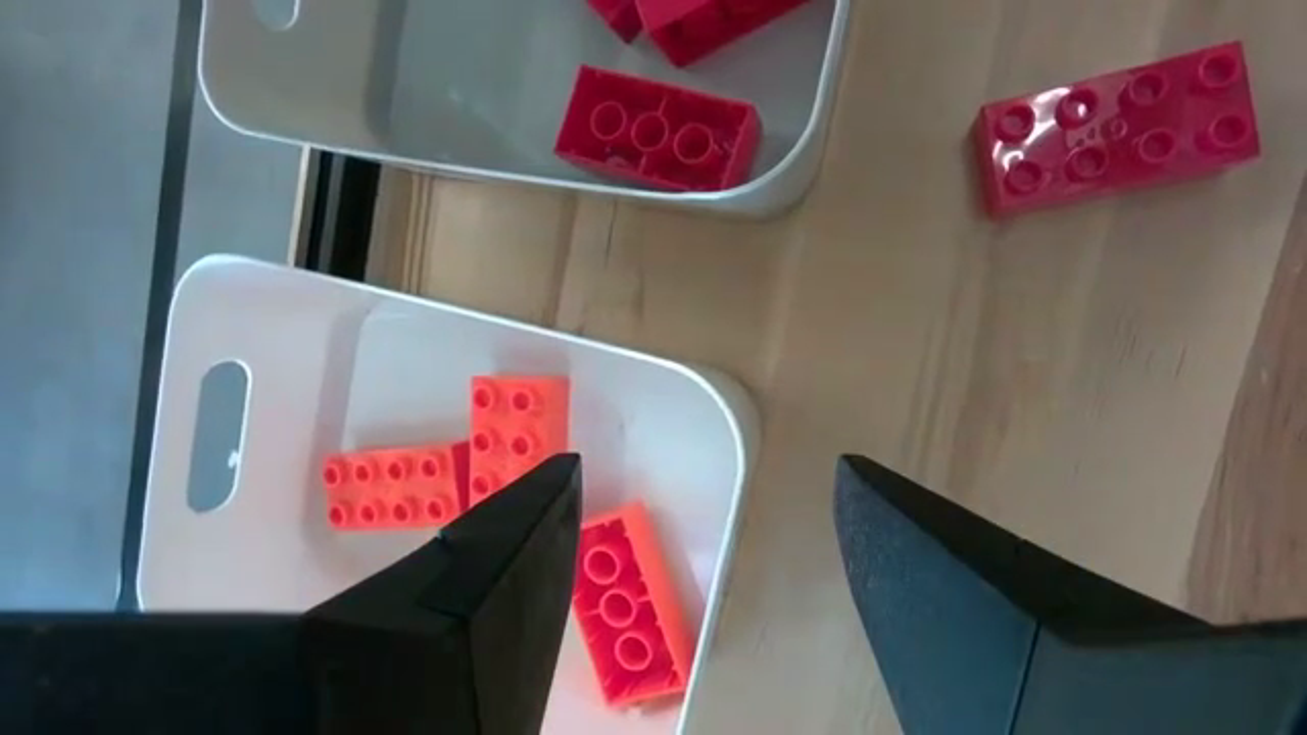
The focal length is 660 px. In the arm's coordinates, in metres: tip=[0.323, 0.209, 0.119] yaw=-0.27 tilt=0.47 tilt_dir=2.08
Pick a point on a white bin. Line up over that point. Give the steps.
White bin: pixel (405, 82)
Spot straight below the gripper: (814, 422)
Offset right in the picture ~ -0.160 m
Offset up in the picture ~ 0.135 m
Picture right, in the arm's axes = (cos(yaw), sin(yaw)) = (cos(-0.27), sin(-0.27)) = (0.964, -0.267)
Picture up, in the arm's axes = (-sin(yaw), cos(yaw)) = (0.267, 0.964)
Move = offset right * picture right + offset up * picture up = -0.160 * (0.964, -0.267) + 0.135 * (0.267, 0.964) = (-0.118, 0.173) m
Goal = tip + move = (0.323, 0.209) + (-0.118, 0.173) = (0.205, 0.382) m
Length of the move = sqrt((-0.118)**2 + 0.173**2) = 0.209 m
Lined up to begin with (within 0.02 m)? 0.209 >= 0.02, so no
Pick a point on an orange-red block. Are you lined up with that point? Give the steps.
Orange-red block: pixel (638, 635)
Spot straight below the gripper: (814, 422)
Offset right in the picture ~ -0.056 m
Offset up in the picture ~ -0.072 m
Picture right, in the arm's axes = (cos(yaw), sin(yaw)) = (cos(-0.27), sin(-0.27)) = (0.964, -0.267)
Picture up, in the arm's axes = (-sin(yaw), cos(yaw)) = (0.267, 0.964)
Move = offset right * picture right + offset up * picture up = -0.056 * (0.964, -0.267) + (-0.072) * (0.267, 0.964) = (-0.073, -0.054) m
Goal = tip + move = (0.323, 0.209) + (-0.073, -0.054) = (0.250, 0.155) m
Length of the move = sqrt((-0.073)**2 + (-0.054)**2) = 0.091 m
Lined up (within 0.02 m)? 0.091 >= 0.02, so no
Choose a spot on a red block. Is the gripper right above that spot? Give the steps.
Red block: pixel (1146, 125)
Spot straight below the gripper: (814, 422)
Offset right in the picture ~ 0.092 m
Offset up in the picture ~ 0.086 m
Picture right, in the arm's axes = (cos(yaw), sin(yaw)) = (cos(-0.27), sin(-0.27)) = (0.964, -0.267)
Picture up, in the arm's axes = (-sin(yaw), cos(yaw)) = (0.267, 0.964)
Move = offset right * picture right + offset up * picture up = 0.092 * (0.964, -0.267) + 0.086 * (0.267, 0.964) = (0.112, 0.058) m
Goal = tip + move = (0.323, 0.209) + (0.112, 0.058) = (0.435, 0.267) m
Length of the move = sqrt(0.112**2 + 0.058**2) = 0.126 m
Lined up (within 0.02 m)? 0.126 >= 0.02, so no
